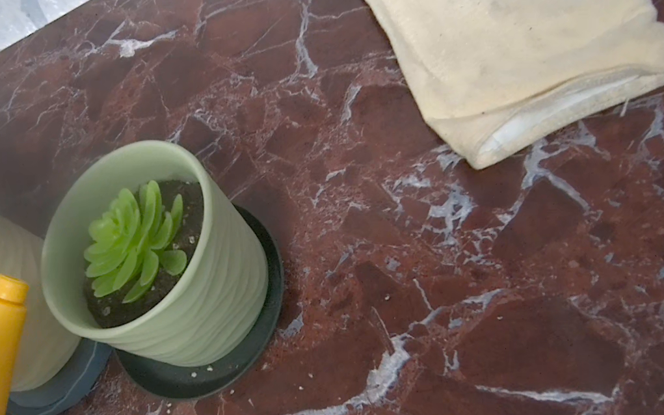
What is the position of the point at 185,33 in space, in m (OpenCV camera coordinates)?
(-0.140, -0.151, 0.416)

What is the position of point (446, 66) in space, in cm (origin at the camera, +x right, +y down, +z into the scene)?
(7.4, -8.7, 32.3)

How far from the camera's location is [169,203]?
9.13 inches

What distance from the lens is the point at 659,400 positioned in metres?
0.220

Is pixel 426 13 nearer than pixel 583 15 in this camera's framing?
No

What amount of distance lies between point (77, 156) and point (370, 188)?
273 millimetres

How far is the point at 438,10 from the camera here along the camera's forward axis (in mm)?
344

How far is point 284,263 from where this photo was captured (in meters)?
0.291

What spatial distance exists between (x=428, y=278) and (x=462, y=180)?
63 millimetres

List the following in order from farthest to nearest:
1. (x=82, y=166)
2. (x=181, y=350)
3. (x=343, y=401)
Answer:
(x=82, y=166), (x=343, y=401), (x=181, y=350)

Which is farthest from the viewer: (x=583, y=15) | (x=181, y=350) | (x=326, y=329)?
(x=583, y=15)

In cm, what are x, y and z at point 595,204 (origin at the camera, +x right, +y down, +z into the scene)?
(14.2, 0.0, 26.7)

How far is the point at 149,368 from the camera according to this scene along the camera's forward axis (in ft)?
0.879

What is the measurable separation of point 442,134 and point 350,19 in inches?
5.20

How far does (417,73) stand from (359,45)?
2.24 inches

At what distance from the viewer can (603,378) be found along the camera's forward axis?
0.749 feet

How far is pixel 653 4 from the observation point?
313 millimetres

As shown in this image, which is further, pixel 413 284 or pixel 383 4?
pixel 383 4

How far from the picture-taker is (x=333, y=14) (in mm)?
377

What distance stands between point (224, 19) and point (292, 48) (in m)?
0.085

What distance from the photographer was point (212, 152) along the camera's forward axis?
0.346 meters

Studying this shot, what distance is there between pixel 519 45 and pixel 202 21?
27.0 cm

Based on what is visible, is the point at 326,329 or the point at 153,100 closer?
the point at 326,329
